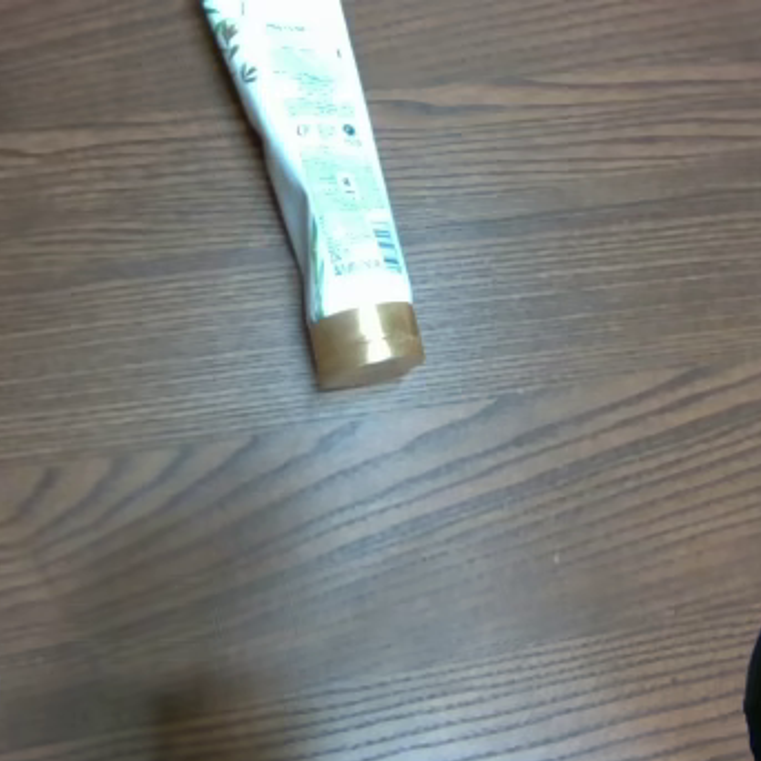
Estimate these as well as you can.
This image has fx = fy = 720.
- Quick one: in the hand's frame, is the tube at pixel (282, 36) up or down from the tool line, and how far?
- 3.1 inches up.
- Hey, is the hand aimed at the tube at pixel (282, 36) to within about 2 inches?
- No.
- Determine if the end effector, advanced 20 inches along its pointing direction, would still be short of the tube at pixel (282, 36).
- No.
